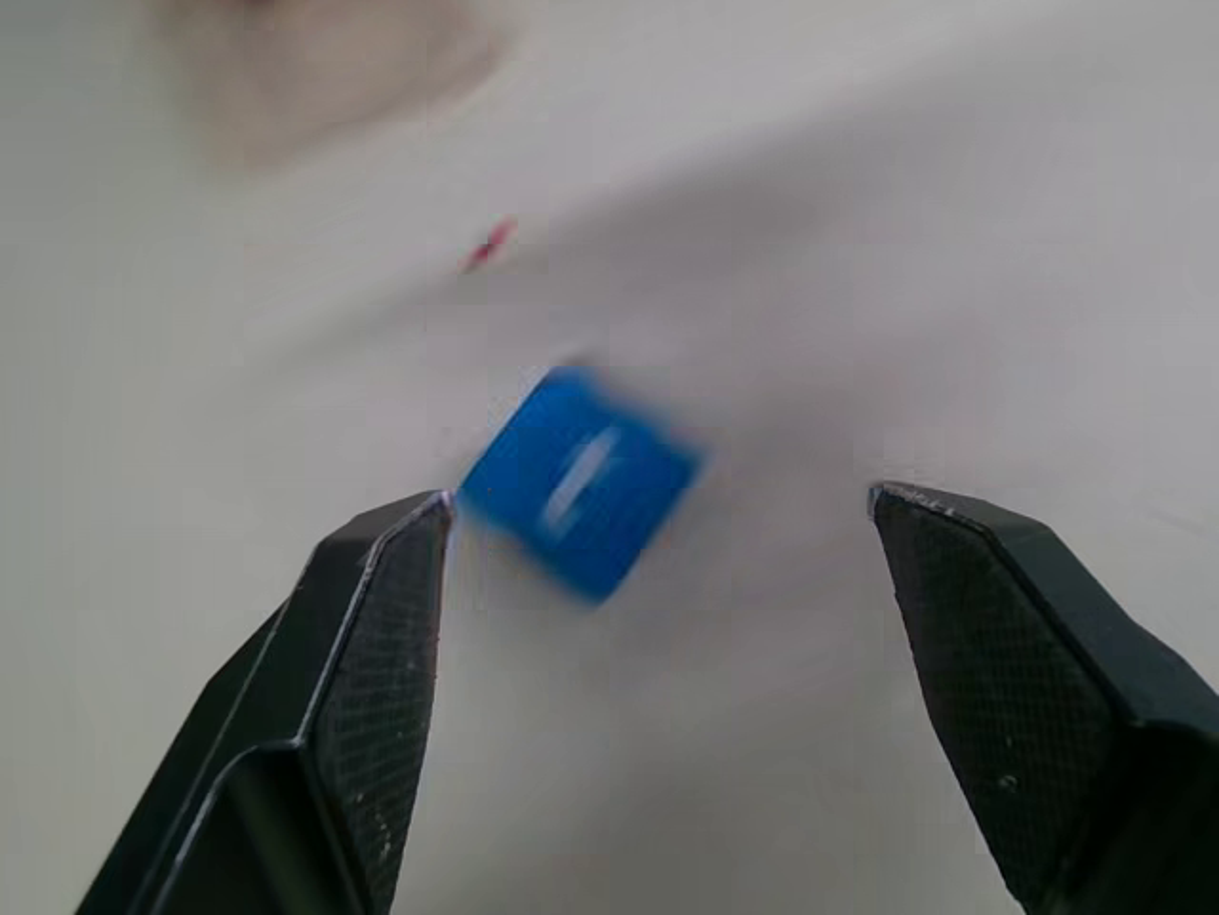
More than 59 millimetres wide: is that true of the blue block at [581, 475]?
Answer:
no
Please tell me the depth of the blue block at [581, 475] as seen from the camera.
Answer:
12.7 centimetres
